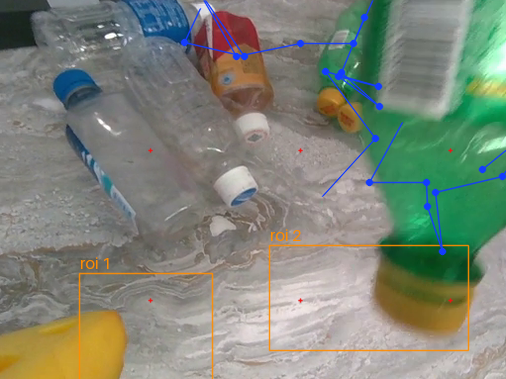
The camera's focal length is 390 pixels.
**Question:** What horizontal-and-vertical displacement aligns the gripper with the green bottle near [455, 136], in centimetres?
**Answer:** Right 3.1cm, up 4.4cm

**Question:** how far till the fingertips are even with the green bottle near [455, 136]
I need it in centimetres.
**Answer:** 1.5cm

